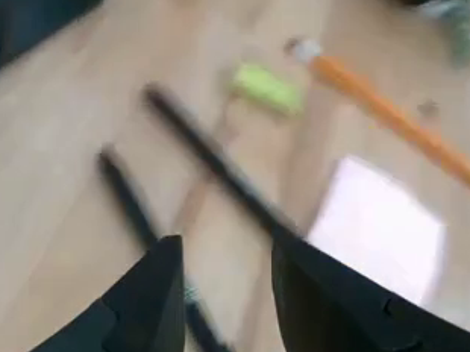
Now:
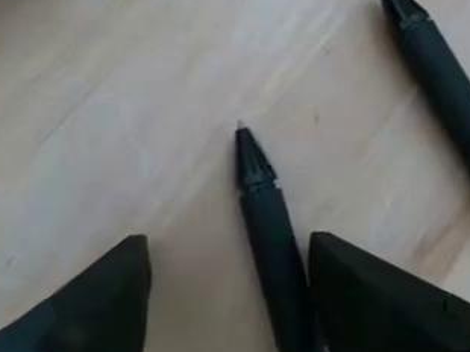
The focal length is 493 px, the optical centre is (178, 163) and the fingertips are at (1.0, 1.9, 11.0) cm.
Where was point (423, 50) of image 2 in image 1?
[173, 110]
